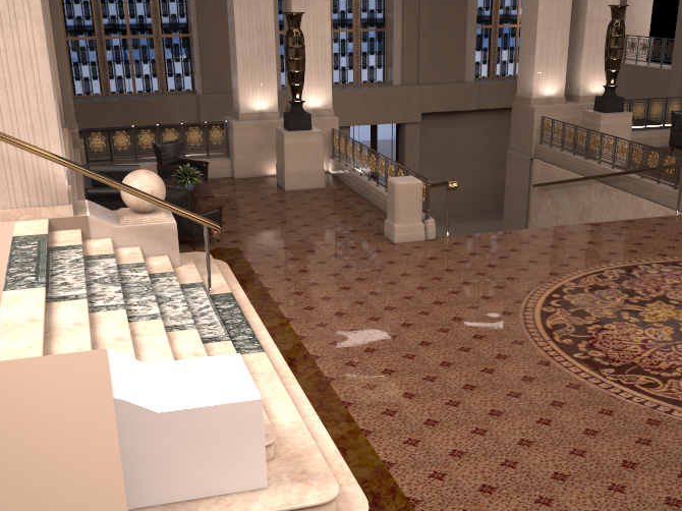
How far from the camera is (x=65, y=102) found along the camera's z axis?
15735 mm

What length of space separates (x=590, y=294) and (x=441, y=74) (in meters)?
15.3

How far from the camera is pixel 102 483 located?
14.6ft

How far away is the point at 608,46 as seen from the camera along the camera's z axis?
1682cm

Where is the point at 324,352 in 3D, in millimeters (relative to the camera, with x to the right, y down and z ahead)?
(-162, 934, 8589)

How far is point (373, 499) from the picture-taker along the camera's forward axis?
19.8ft

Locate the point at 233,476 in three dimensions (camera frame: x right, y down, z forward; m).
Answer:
(-0.72, 1.47, 5.83)

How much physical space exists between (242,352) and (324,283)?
2581 mm

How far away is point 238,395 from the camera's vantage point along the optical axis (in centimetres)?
579

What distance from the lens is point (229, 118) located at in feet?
55.5

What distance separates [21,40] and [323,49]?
8.06 metres

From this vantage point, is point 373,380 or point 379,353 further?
point 379,353

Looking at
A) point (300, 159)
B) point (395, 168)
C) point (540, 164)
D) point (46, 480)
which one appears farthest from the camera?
point (540, 164)

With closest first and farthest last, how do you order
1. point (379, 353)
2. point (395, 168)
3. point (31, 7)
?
1. point (379, 353)
2. point (31, 7)
3. point (395, 168)

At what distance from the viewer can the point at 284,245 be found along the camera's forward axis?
482 inches

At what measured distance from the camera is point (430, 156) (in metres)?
25.4

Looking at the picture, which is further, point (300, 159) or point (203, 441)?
point (300, 159)

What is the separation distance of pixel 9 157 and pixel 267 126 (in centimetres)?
737

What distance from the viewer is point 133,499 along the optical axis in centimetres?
567

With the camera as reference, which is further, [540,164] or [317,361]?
[540,164]

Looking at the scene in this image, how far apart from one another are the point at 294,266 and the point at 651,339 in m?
4.49

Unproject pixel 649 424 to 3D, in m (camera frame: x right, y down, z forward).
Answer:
(2.47, 1.35, 7.03)

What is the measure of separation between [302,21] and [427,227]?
5812 mm
